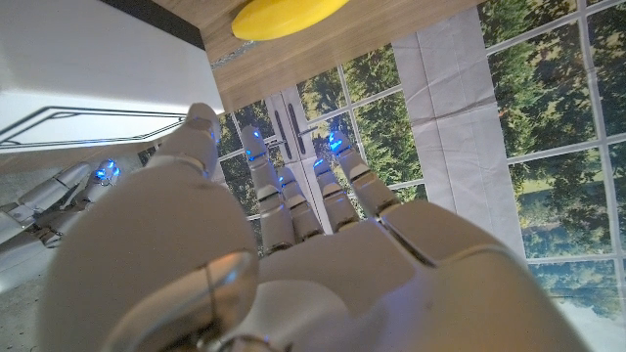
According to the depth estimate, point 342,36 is 0.36 metres from the camera.
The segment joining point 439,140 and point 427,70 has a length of 0.13 metres.
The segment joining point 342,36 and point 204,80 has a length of 0.25 metres.
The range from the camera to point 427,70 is 0.45 metres.
